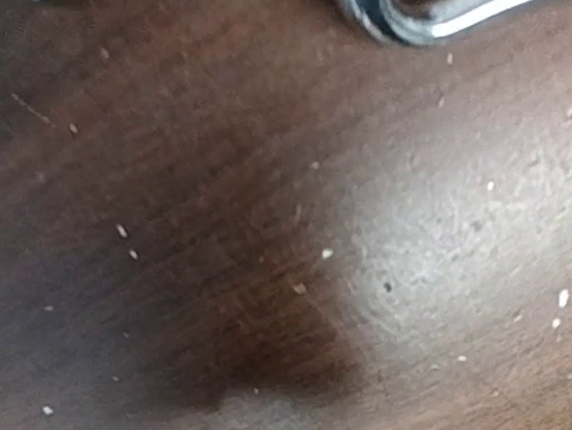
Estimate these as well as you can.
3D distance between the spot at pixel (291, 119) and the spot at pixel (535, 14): 62 mm
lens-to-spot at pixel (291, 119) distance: 94 mm
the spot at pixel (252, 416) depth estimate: 111 mm
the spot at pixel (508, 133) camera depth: 97 mm
